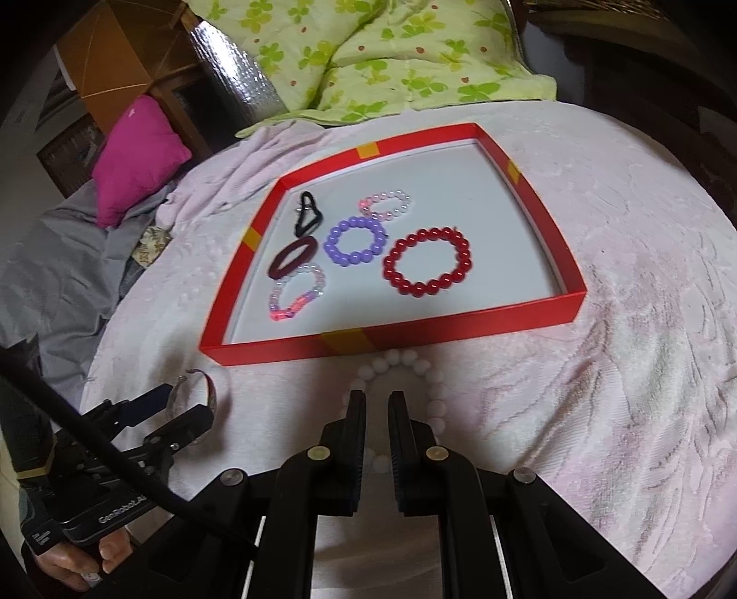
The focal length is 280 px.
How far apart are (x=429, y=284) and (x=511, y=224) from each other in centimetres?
8.9

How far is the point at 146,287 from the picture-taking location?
424 mm

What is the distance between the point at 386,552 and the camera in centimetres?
10.8

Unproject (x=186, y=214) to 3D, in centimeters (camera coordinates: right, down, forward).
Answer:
(-43.9, -25.8, 52.2)

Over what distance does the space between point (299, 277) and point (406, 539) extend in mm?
206

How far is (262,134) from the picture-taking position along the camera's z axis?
0.447 meters

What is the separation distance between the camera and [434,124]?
1.216 ft

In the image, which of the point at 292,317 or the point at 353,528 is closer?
the point at 353,528

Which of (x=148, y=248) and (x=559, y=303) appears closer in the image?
(x=559, y=303)

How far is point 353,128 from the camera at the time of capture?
477 millimetres

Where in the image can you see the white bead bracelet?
(406, 361)

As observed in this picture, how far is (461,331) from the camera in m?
0.150

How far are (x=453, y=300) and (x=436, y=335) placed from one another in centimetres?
3.1

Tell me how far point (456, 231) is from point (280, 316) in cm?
14.8

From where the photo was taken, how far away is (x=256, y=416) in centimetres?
18.0

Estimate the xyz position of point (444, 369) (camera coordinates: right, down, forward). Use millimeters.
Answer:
(40, 25, 153)

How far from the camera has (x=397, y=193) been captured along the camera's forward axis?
25.2cm
